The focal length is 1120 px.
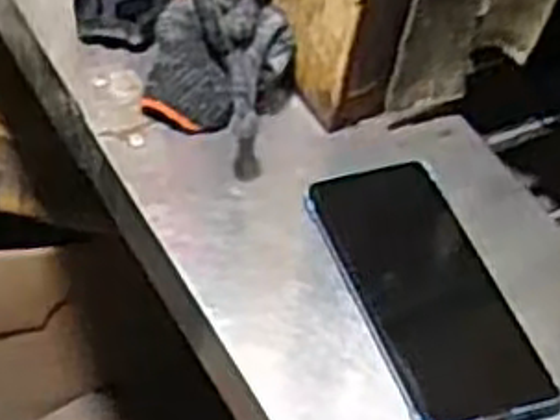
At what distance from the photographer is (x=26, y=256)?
1054mm

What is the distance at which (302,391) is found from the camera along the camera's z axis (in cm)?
56.4

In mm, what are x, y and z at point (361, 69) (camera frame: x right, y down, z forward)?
(44, -77, 633)

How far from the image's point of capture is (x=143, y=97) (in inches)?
26.16

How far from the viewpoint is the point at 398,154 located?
657mm

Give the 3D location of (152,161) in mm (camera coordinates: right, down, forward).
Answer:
(-73, -28, 642)

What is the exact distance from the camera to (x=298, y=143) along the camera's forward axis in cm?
66.2

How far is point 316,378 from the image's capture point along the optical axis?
1.866ft

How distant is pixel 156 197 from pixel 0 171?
403mm

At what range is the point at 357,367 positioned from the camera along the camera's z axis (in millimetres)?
575

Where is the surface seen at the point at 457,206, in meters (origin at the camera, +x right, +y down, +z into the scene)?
(0.096, -0.002, 0.631)

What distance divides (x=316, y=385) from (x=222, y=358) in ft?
0.17

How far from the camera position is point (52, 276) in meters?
1.06

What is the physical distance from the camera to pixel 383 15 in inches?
23.80

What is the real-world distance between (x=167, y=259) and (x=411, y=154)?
15.2 centimetres

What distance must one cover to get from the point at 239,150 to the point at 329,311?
116 mm
